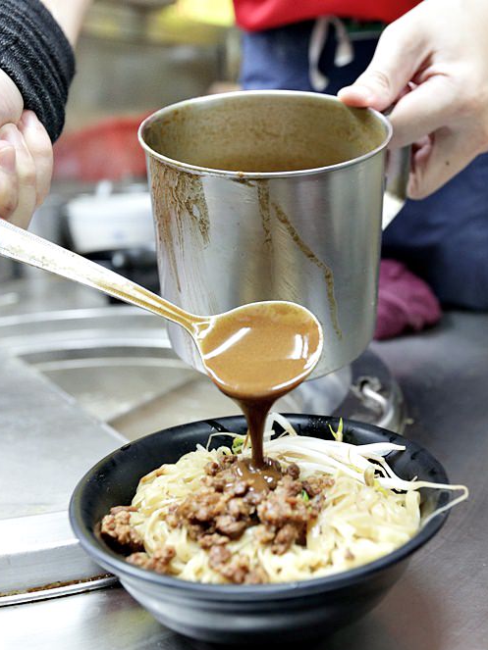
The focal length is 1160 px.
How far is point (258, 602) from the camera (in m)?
0.393
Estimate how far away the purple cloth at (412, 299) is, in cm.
74.6
